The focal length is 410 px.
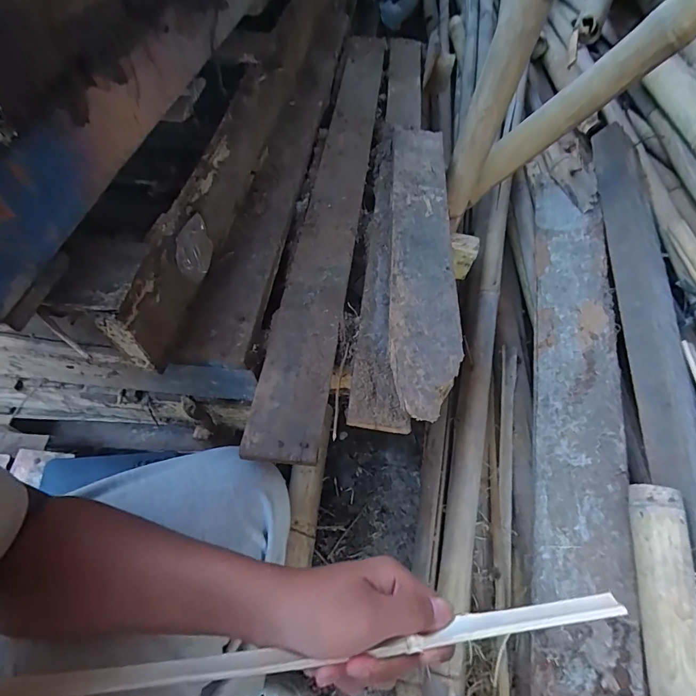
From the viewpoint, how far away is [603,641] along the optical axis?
0.482 meters

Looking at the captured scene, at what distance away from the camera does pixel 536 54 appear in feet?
4.199

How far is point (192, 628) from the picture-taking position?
0.964ft

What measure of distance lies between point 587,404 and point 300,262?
476mm

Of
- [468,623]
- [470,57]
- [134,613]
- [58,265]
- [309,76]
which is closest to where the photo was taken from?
[468,623]

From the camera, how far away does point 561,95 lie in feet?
2.297

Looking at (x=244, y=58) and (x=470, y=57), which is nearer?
(x=244, y=58)

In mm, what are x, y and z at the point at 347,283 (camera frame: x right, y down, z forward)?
(0, -85, 534)

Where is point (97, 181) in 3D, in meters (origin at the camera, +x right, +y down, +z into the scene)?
(-0.235, -0.156, 0.382)

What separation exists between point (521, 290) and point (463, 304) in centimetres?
22.6

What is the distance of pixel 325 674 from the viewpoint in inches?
10.09

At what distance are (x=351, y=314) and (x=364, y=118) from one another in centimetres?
45.2

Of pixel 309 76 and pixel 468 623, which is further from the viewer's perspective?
pixel 309 76

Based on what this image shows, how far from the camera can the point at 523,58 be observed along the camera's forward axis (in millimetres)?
609

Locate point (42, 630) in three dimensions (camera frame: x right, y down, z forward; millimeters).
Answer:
(-230, 213, 306)

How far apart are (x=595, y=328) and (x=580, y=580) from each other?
37.8 cm

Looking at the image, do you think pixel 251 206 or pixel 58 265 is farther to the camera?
pixel 251 206

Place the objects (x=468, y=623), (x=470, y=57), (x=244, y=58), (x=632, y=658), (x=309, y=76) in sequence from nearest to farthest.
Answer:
(x=468, y=623), (x=632, y=658), (x=244, y=58), (x=309, y=76), (x=470, y=57)

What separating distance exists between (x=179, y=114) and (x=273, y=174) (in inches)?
6.96

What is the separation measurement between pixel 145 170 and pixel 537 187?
0.775 meters

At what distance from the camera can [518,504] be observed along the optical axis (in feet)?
2.150

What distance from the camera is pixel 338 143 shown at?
722 mm

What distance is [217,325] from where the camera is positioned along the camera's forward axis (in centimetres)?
47.1
